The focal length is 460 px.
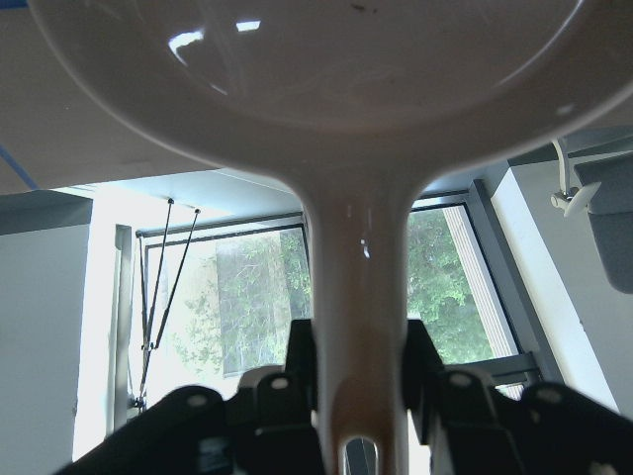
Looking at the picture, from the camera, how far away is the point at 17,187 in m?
0.55

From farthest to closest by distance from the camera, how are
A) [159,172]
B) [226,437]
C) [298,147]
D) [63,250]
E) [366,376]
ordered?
[63,250] → [159,172] → [298,147] → [366,376] → [226,437]

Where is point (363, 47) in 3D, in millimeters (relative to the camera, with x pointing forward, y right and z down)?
(181, 15, -74)

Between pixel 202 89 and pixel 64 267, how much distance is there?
1.60 meters

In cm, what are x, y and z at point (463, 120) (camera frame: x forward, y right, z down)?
(16.8, 5.0, -4.2)

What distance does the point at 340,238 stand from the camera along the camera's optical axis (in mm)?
136

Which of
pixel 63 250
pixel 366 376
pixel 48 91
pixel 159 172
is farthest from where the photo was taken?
pixel 63 250

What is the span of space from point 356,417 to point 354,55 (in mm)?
132

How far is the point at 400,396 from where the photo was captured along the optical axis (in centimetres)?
13.5

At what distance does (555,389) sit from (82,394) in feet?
5.25

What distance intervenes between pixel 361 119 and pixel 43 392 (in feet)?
5.16

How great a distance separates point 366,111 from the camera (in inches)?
7.19

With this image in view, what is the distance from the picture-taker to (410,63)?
0.18m

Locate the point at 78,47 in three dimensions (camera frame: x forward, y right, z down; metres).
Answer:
(0.146, -0.078, -0.060)

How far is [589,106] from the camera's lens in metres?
0.14

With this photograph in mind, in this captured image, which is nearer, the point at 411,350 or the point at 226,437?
the point at 226,437

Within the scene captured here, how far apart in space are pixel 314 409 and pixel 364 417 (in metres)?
0.02

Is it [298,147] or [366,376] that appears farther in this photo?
[298,147]

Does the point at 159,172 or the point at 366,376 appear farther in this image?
the point at 159,172

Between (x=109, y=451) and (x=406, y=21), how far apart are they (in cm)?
16.9

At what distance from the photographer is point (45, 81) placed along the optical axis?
43.1 cm

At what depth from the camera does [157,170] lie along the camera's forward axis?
0.57 meters

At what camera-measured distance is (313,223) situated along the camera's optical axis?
5.56 inches
